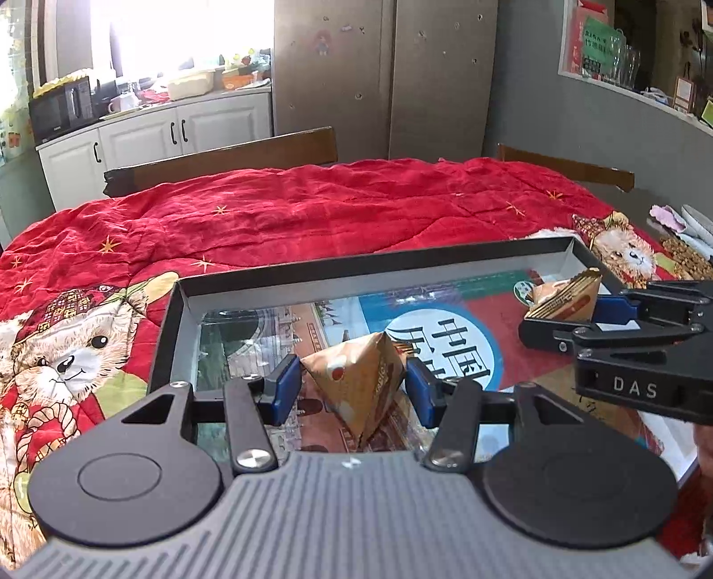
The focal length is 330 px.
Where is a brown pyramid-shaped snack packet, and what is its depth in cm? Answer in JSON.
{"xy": [357, 383], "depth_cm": 13.0}
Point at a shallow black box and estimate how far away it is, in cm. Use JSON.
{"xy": [357, 263], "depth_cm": 21.7}
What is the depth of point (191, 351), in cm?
18.2
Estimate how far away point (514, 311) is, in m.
0.223
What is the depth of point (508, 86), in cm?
114.7
